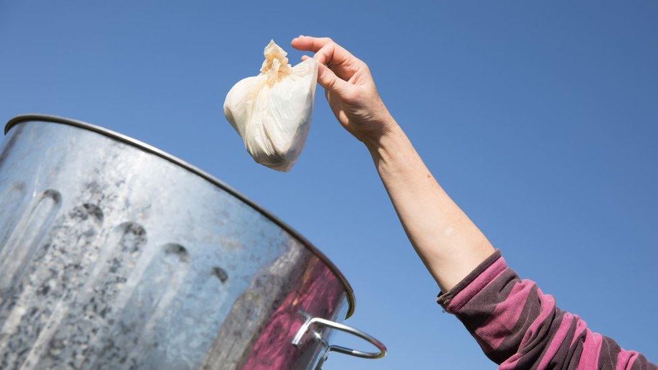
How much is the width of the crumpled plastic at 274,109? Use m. 0.119
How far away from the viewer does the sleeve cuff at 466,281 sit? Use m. 1.165
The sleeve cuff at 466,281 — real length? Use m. 0.104
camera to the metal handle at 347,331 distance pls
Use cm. 116.9
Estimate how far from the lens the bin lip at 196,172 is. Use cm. 108.2
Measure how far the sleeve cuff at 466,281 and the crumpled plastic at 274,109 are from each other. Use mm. 343
